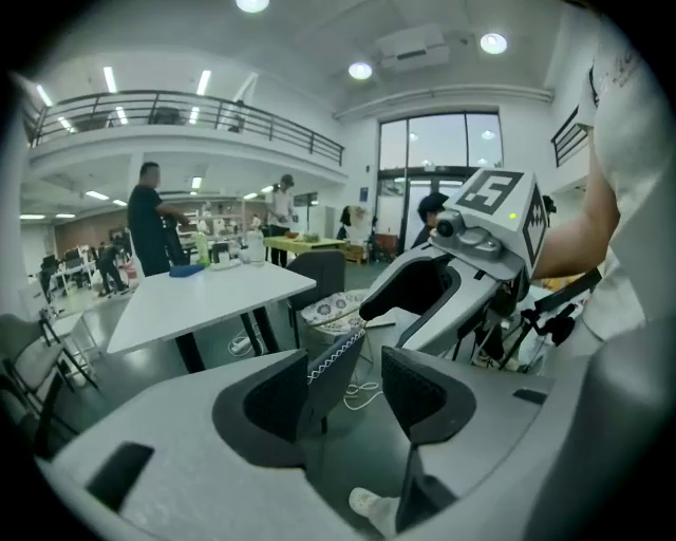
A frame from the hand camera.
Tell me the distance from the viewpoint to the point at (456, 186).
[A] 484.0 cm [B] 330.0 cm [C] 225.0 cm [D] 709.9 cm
B
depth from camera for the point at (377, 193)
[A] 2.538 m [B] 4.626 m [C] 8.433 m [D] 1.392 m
B
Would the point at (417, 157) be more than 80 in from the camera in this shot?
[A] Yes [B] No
A
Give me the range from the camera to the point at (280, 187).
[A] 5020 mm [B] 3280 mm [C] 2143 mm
C
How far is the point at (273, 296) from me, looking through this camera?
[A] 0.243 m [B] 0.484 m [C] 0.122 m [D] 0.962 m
B
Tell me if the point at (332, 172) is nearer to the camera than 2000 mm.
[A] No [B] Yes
A
